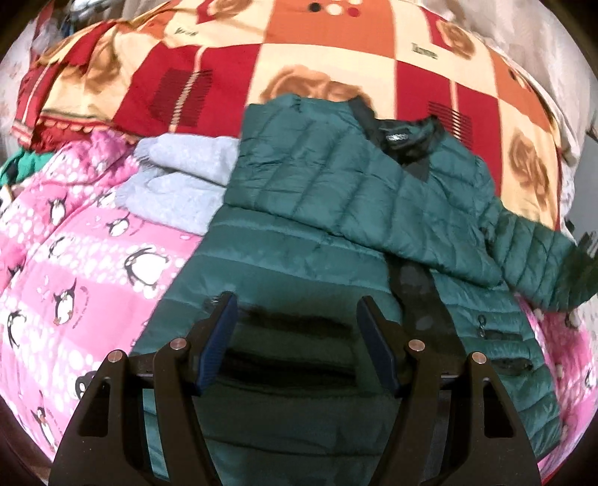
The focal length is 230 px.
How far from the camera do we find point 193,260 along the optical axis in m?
0.19

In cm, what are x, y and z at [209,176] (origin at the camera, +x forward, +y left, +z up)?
(30.9, 12.6, 10.0)

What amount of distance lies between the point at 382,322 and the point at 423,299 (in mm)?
145

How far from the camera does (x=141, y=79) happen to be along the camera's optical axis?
0.951 ft

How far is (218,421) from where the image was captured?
0.10 metres

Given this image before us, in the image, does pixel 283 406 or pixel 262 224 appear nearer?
pixel 283 406

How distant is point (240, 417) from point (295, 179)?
23.4cm

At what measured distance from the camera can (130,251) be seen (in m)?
0.21

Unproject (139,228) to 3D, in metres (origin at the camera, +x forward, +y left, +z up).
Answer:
(0.249, 0.202, 0.021)

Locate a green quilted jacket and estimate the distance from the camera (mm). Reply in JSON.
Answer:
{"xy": [318, 209], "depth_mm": 239}

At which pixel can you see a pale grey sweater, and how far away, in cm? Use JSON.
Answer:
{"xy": [179, 183], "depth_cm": 29.6}

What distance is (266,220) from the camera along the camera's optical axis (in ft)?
0.79

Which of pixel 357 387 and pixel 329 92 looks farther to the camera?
pixel 329 92

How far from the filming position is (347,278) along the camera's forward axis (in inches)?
8.00

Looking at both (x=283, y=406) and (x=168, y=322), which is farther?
(x=168, y=322)

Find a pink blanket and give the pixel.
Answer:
(75, 269)

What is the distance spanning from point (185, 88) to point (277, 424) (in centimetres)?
51.9

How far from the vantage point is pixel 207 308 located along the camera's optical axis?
160mm

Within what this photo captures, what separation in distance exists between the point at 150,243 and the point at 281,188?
0.16 m

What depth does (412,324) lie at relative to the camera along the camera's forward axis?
0.566 ft
